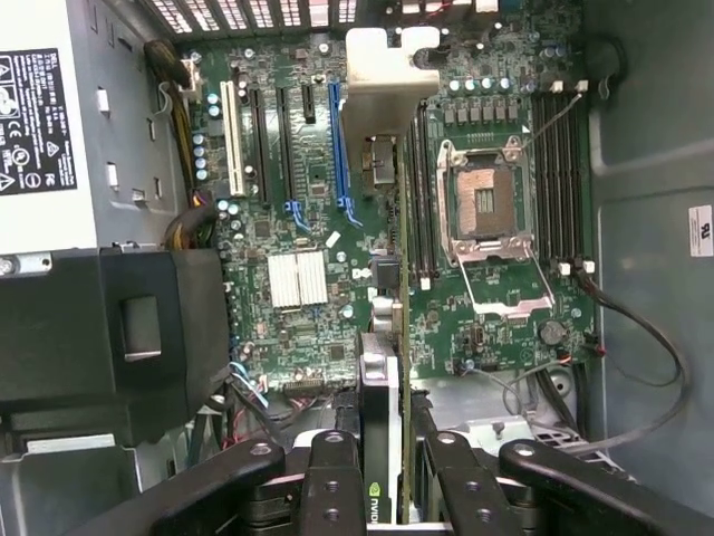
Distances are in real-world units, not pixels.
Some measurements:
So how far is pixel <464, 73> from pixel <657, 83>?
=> 134 millimetres
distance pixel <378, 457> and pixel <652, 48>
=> 323 millimetres
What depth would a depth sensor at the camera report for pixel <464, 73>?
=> 353 millimetres
